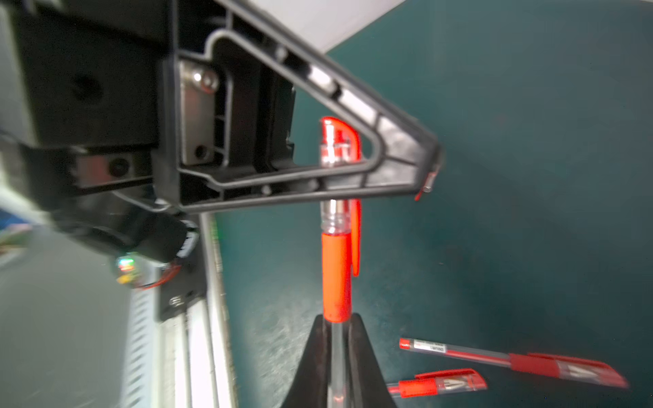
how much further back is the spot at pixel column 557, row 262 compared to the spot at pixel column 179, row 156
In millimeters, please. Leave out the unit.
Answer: 134
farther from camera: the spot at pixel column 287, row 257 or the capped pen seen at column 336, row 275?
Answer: spot at pixel column 287, row 257
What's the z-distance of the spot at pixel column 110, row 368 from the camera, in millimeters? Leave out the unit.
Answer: 286
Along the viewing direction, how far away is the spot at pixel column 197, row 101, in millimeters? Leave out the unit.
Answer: 75
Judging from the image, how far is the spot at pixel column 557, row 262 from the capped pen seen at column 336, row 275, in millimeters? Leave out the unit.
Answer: 241
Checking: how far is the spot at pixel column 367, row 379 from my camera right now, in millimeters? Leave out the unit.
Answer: 63
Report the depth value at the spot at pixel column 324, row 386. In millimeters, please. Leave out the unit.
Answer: 63
